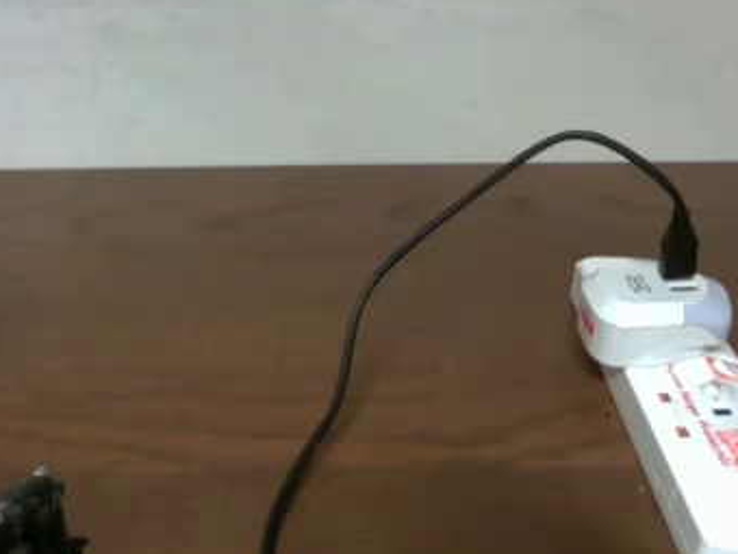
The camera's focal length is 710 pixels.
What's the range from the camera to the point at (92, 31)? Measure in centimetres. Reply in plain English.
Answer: Measured from the camera, the point at (92, 31) is 56 cm away.
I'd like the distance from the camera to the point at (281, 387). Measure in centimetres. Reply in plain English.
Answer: The z-distance from the camera to the point at (281, 387) is 37 cm.
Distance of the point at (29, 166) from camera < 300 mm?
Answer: no
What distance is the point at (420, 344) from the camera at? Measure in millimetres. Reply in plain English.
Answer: Looking through the camera, the point at (420, 344) is about 396 mm away.
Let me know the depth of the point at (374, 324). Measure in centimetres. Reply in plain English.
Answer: The point at (374, 324) appears at a camera distance of 41 cm.
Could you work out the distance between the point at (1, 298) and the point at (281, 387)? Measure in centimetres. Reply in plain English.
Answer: The distance from the point at (1, 298) to the point at (281, 387) is 21 cm.
